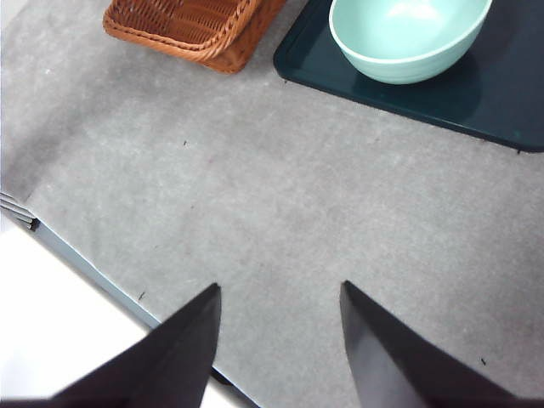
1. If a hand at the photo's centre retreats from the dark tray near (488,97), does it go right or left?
Left
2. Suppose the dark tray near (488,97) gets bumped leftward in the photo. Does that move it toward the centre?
Yes
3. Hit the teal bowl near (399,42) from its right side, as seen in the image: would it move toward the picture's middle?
Yes
